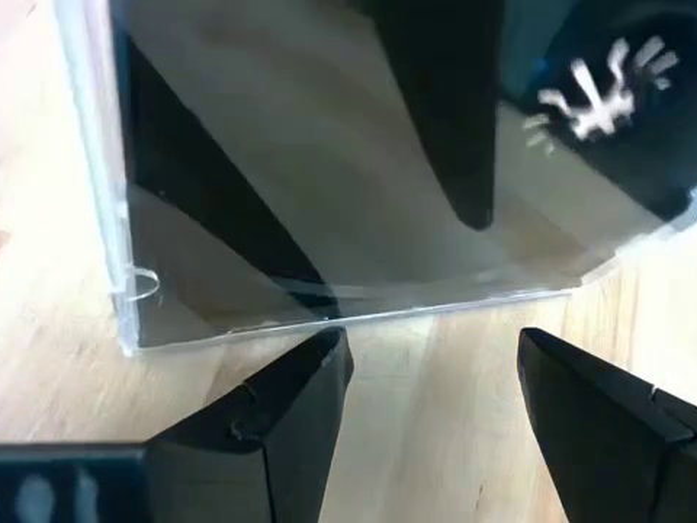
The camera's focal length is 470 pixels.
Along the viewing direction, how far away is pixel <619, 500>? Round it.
6 centimeters
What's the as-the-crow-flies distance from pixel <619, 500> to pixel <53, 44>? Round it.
13 centimeters
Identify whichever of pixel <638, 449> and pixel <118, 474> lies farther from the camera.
Pixel <638, 449>
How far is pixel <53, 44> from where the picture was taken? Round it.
10 centimeters
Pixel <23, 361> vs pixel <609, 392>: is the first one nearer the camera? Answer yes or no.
No
